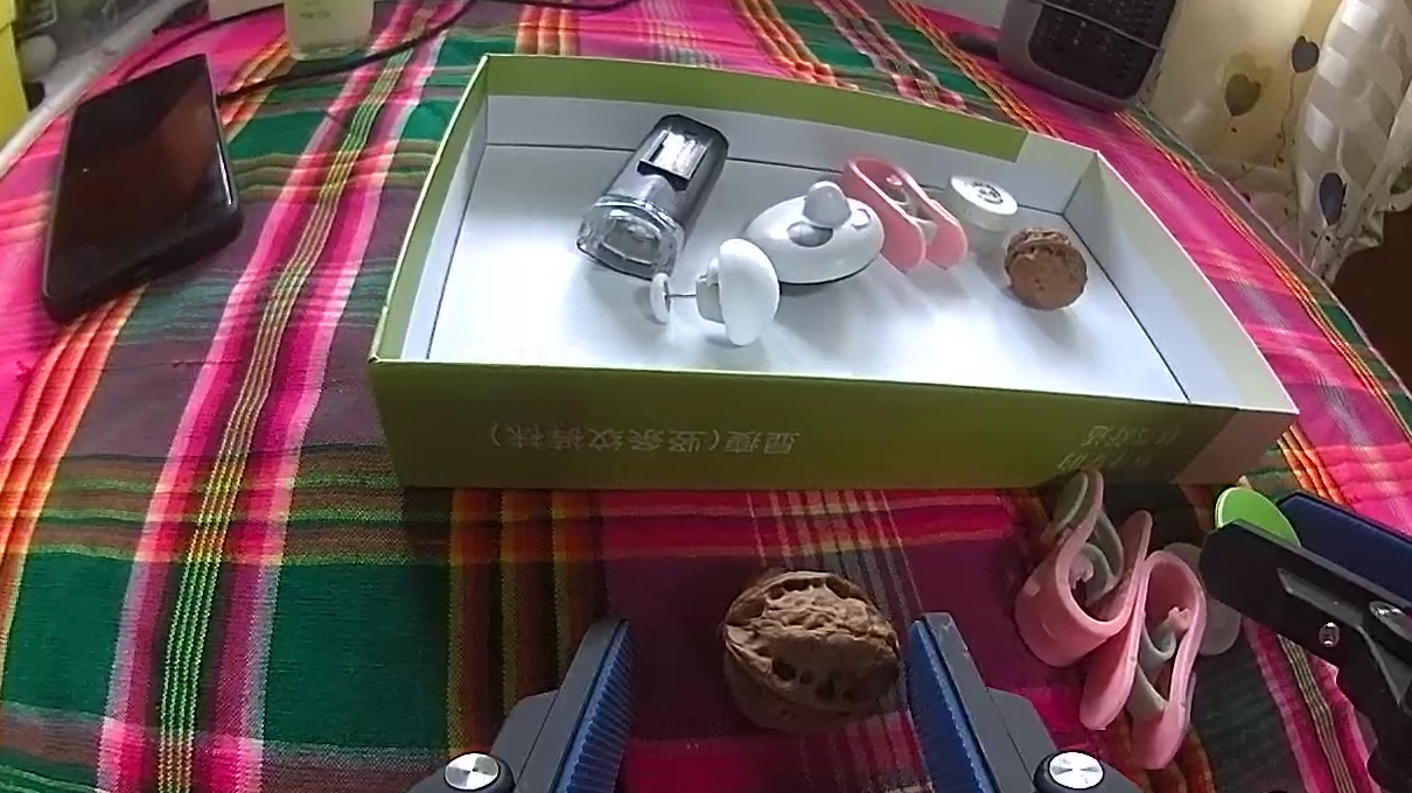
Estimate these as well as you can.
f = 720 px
<question>Which of the walnut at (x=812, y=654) or the phone could a straight wire from the camera reach using the shorter length?</question>
<answer>the walnut</answer>
<question>Suppose the arm on whichever side of the frame is closer handles the phone. Is that the left-side arm?</question>
<answer>yes</answer>
<question>Reading the photo left to right like a line of English text, do you come to the phone after or before the photo's centre?</question>
<answer>before</answer>
<question>For an observer way out past the phone and the walnut, facing the camera, which would be the background object, the walnut or the phone?</question>
<answer>the walnut</answer>
<question>Trimming the image from the top edge downward, which of the walnut or the phone stays visible longer?</question>
<answer>the walnut</answer>
